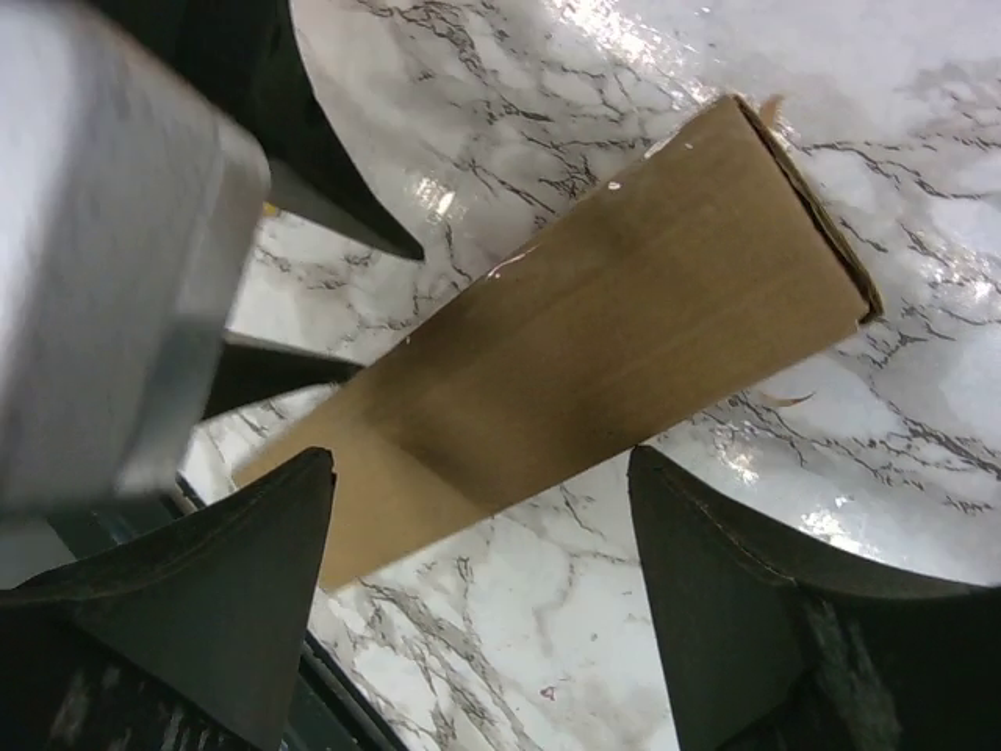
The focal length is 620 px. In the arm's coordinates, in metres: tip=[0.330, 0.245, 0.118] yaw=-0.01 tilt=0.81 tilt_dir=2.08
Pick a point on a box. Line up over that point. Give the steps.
Box: at (699, 273)
Going straight down, the gripper lands at: (495, 451)
Error right in the image ≈ 0.049 m
Error up in the image ≈ 0.044 m
Image right, in the arm's axes = (cos(yaw), sin(yaw)) = (cos(-0.01), sin(-0.01)) = (1.000, -0.010)
Image up, in the arm's axes = (-sin(yaw), cos(yaw)) = (0.010, 1.000)
Move = error right × image right + error up × image up = 0.049 × (1.000, -0.010) + 0.044 × (0.010, 1.000) = (0.049, 0.044) m
New position = tip + move = (0.330, 0.245) + (0.049, 0.044) = (0.379, 0.289) m
Length of the move = √(0.049² + 0.044²) = 0.066 m
Lined up before moving (within 0.02 m)? 0.066 ≥ 0.02, so no
